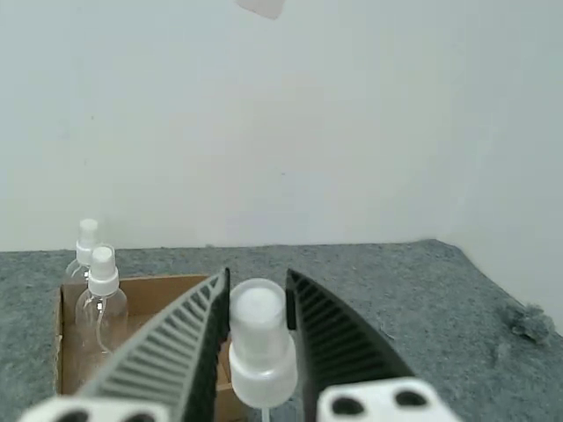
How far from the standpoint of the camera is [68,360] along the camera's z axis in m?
0.362

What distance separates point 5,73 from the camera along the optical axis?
385 millimetres

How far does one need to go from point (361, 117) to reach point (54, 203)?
0.409 m

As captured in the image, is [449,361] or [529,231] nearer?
[449,361]

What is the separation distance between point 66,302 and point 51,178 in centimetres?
15.4

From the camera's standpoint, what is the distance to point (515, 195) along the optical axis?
2.124ft

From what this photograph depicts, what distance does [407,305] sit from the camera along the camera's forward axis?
22.11 inches

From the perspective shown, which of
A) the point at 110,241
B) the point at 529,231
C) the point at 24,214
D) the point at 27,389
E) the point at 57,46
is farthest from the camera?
the point at 529,231

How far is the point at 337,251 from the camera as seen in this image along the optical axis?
0.633 metres

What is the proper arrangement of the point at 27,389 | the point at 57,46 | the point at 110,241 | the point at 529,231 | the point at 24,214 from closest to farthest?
the point at 27,389, the point at 57,46, the point at 24,214, the point at 110,241, the point at 529,231

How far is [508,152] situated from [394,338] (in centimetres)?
37.5

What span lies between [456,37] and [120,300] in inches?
20.87

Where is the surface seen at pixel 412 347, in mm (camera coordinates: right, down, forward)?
(163, 166, 493)

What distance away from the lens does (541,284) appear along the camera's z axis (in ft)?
2.058

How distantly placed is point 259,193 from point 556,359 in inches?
18.61

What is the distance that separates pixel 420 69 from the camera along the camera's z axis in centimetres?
54.9

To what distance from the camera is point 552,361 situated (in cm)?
53.9

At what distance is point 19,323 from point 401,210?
570 mm

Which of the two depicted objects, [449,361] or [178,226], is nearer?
[449,361]

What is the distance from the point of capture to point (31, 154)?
43.6 centimetres

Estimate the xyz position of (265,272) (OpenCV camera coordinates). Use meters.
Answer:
(-0.021, 0.081, 0.539)

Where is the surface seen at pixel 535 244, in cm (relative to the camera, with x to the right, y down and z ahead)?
(40.4, 4.9, 63.1)
